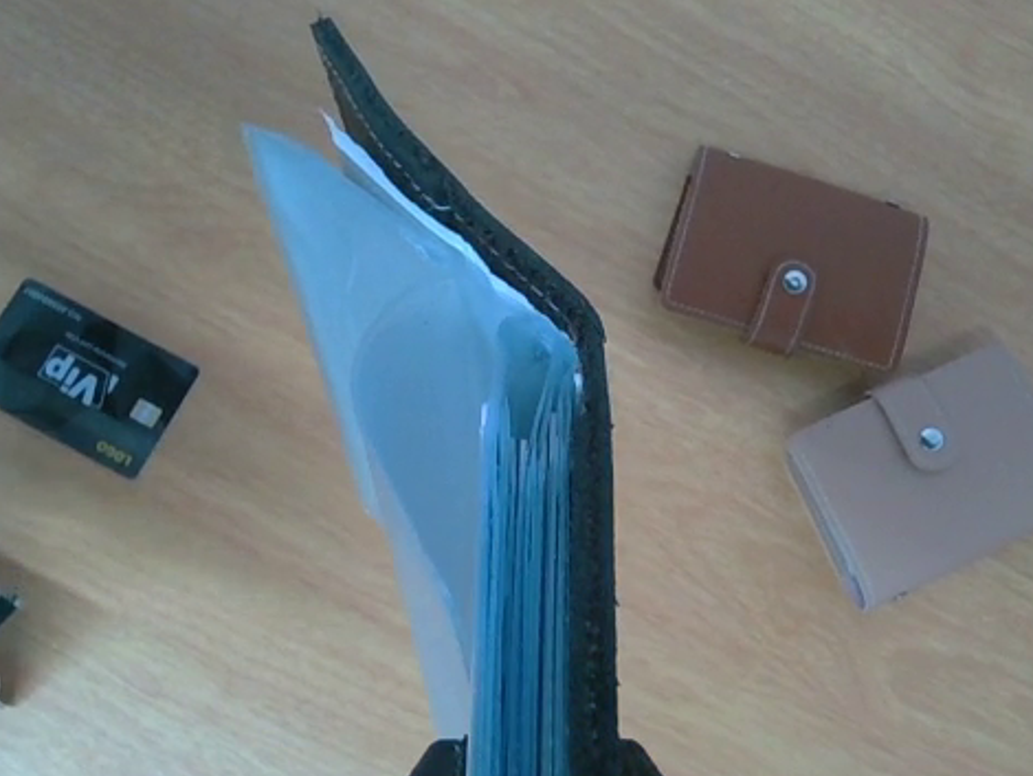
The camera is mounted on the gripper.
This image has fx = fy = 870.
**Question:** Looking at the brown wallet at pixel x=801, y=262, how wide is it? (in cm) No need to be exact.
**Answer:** 11cm

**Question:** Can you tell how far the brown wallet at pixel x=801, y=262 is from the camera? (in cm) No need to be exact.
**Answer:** 36cm

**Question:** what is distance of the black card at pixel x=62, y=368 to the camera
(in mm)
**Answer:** 356mm

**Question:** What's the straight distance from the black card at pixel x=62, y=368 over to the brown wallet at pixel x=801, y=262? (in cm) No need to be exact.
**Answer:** 31cm

